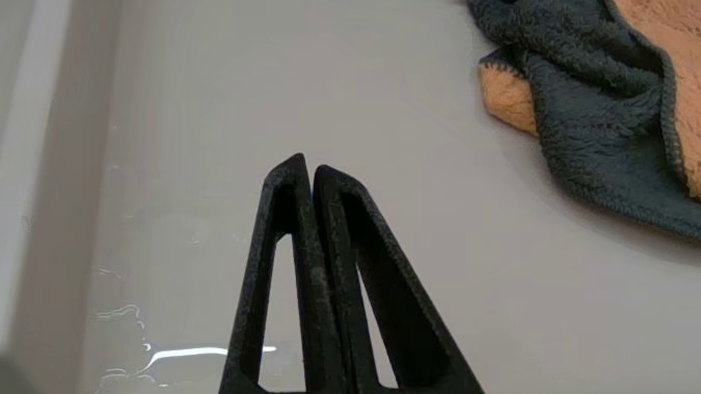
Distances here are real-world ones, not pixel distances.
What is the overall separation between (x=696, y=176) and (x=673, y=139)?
0.66 inches

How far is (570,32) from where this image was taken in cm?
30.4

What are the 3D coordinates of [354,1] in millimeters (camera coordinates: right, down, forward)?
(1, -97, 335)

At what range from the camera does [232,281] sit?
24.8 centimetres

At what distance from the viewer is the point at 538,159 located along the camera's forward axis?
0.975ft

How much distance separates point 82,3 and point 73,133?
0.058 m

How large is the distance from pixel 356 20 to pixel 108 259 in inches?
6.53

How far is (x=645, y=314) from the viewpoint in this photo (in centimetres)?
26.0

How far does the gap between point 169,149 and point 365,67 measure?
9.7 centimetres

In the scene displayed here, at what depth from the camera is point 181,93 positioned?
0.296 m

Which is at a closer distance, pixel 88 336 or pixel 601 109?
pixel 88 336

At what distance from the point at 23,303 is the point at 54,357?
0.093 feet

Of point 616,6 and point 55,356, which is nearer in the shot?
point 55,356

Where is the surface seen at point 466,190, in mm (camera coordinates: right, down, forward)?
(47, -2, 283)

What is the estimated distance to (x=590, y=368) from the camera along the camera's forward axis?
0.245m

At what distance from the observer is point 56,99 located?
0.739 ft

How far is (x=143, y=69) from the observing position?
30.3 centimetres

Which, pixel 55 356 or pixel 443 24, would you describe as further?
pixel 443 24

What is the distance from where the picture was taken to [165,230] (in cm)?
25.7

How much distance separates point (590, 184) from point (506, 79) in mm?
63

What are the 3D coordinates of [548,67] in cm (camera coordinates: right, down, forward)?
(8.5, -5.6, 30.4)
